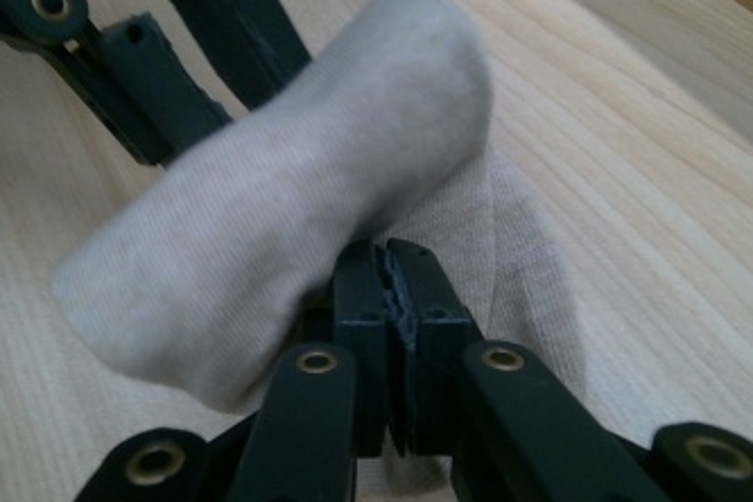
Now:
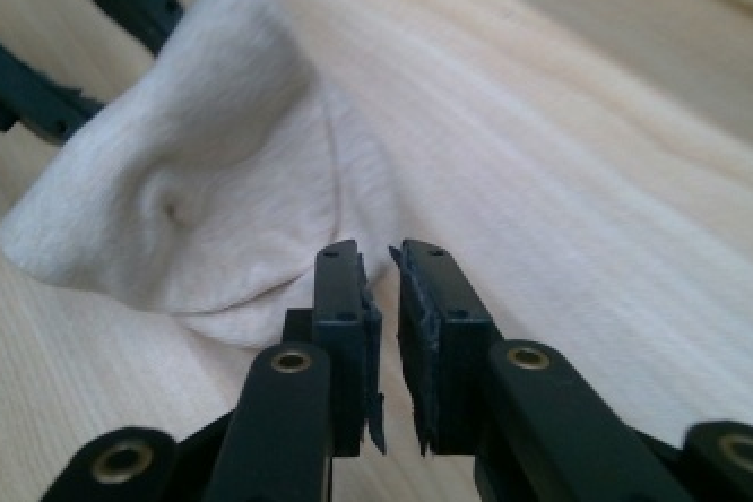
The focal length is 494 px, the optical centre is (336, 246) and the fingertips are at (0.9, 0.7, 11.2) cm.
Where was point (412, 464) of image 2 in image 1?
out of view
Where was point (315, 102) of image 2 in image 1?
[485, 178]
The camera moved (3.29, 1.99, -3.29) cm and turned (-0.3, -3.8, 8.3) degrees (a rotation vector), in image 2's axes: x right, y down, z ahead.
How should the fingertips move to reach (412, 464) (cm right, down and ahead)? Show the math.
In image 1: out of view, so can't triangulate
Depth ≈ 12.3 cm
Right of the camera = (x − centre x) × depth / focal length = (412 − 336) × 12.3 / 494 = 1.9 cm
Down from the camera = (y − centre y) × depth / focal length = (464 − 246) × 12.3 / 494 = 5.4 cm
From the fingertips = (right, down, depth) − fingertips = (1.9, 5.4, 12.3) − (0.9, 0.7, 11.2) = (1.0, 4.7, 1.1) cm
Is that point where the fingertips would close? no
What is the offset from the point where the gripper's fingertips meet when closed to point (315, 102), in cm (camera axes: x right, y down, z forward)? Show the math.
In image 1: (485, 178)
Lens distortion: small
With the camera's turn undone = (485, 178) rotated by (0.3, 3.8, -8.3) degrees = (510, 150)
Disparity in x = 510 − 315 = 195 px
Pixels from centre = 510 − 336 = 174 px
Depth = (focal length × move right − pixels from centre × move ahead) / disparity = (494 × 3.29 − 174 × (-3.29)) / 195 = (1625.26 − (-572.46)) / 195 = 2197.72 / 195 = 11.3 cm
Right of the camera = (x − centre x) × depth / focal length = (315 − 336) × 11.3 / 494 = -0.5 cm
Down from the camera = (y − centre y) × depth / focal length = (102 − 246) × 11.3 / 494 = -3.3 cm
From the fingertips = (right, down, depth) − fingertips = (-0.5, -3.3, 11.3) − (0.9, 0.7, 11.2) = (-1.4, -4.0, 0.1) cm
Is that point where the fingertips would close? no
